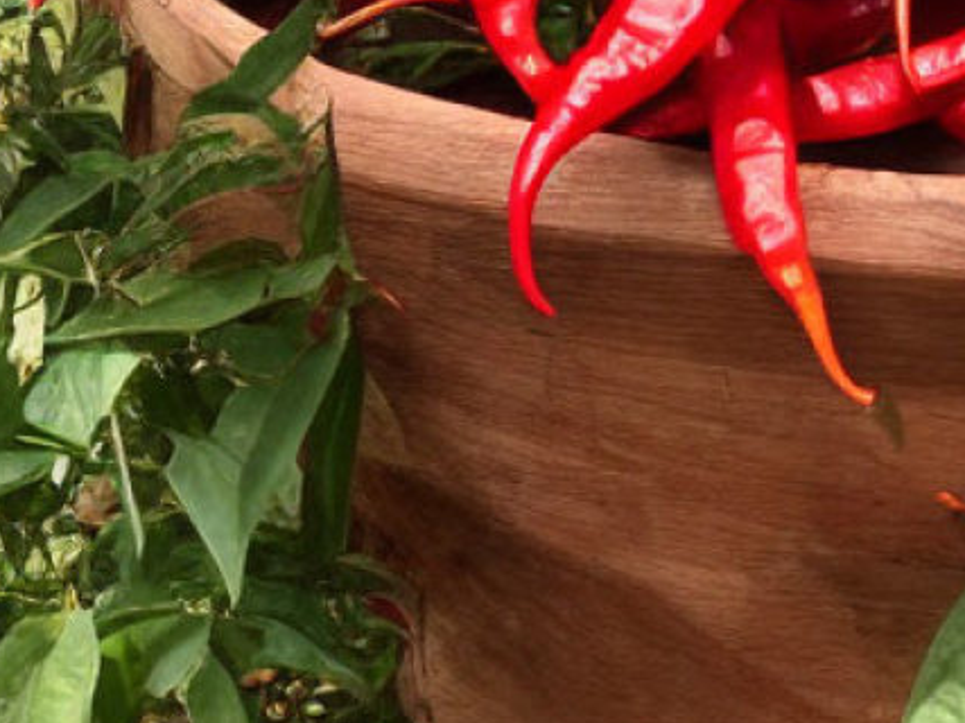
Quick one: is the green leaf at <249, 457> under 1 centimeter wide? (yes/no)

No.

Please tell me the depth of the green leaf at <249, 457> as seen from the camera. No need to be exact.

Approximately 63 centimeters.

